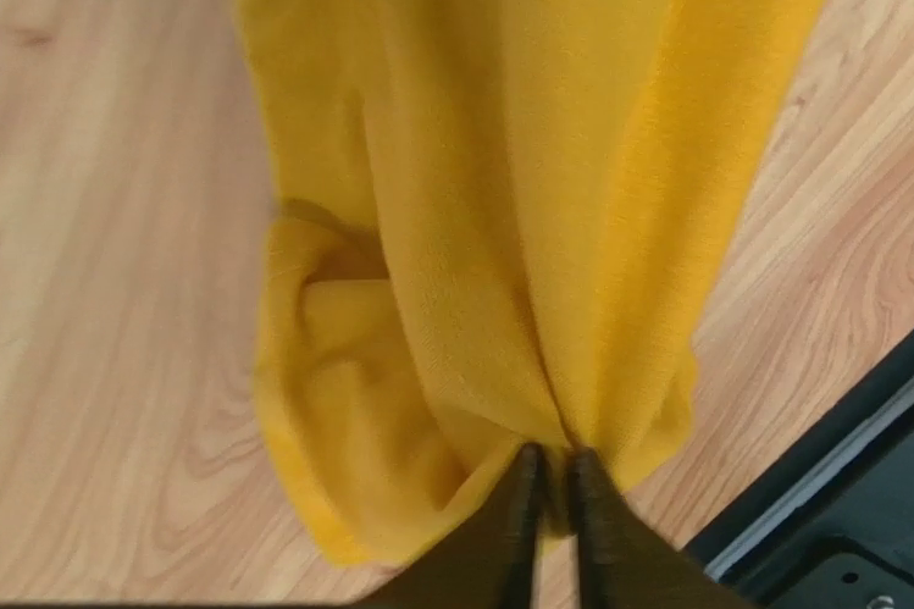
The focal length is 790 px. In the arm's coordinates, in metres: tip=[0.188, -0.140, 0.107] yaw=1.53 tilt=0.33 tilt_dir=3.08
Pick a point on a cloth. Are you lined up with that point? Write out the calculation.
Cloth: pixel (525, 70)
Spot straight below the gripper: (556, 252)
Error right in the picture ≈ -0.005 m
Error up in the picture ≈ 0.068 m
Picture right, in the arm's axes = (cos(yaw), sin(yaw)) = (cos(1.53), sin(1.53)) = (0.041, 0.999)
Picture up, in the arm's axes = (-sin(yaw), cos(yaw)) = (-0.999, 0.041)
Move = error right × picture right + error up × picture up = -0.005 × (0.041, 0.999) + 0.068 × (-0.999, 0.041) = (-0.068, -0.002) m
Goal = tip + move = (0.188, -0.140) + (-0.068, -0.002) = (0.120, -0.142) m
Distance to move = √((-0.068)² + (-0.002)²) = 0.068 m
Lined up (within 0.02 m)? 0.068 ≥ 0.02, so no
